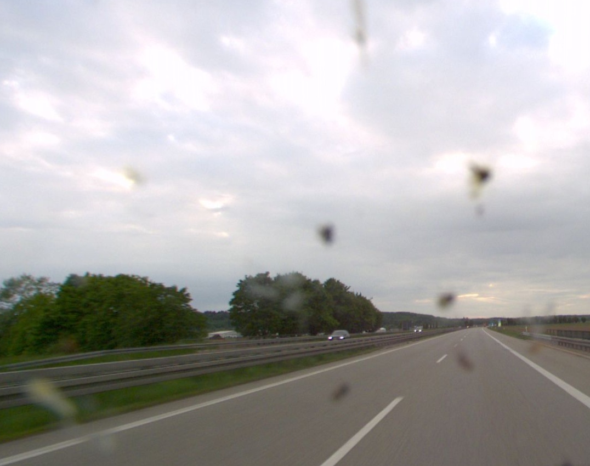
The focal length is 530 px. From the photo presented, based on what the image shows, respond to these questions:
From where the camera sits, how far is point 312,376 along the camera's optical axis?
17.4 metres

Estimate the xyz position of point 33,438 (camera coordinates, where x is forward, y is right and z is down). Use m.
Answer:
(8.98, -3.63, 3.02)

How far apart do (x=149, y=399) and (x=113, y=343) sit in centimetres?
5164

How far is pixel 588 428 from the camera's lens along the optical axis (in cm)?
653

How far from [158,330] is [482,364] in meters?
43.3

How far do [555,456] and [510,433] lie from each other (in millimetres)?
1473

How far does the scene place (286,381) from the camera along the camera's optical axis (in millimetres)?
16119

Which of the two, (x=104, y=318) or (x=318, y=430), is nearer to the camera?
(x=318, y=430)

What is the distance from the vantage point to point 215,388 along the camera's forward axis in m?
14.2

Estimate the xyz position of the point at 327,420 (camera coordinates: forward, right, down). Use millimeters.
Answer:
(8784, 495, 3048)

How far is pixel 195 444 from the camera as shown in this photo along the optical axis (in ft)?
25.0

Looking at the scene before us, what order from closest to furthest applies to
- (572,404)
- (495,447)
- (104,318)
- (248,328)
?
(495,447), (572,404), (104,318), (248,328)

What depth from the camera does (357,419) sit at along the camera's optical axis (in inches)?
343

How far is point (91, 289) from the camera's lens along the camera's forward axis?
70.1m

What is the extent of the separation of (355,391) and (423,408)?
11.0 ft

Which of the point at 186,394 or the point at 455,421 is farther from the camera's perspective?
the point at 186,394

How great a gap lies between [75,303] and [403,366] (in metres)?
53.5

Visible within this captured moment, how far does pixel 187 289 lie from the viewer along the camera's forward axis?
61218mm

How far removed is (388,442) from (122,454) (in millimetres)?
3283

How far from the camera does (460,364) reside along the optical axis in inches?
793

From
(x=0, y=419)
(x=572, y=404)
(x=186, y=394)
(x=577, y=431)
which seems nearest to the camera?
(x=577, y=431)

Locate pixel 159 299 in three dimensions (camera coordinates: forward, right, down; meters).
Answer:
(59.40, -12.54, 6.78)

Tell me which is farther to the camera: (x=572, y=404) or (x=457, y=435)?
(x=572, y=404)
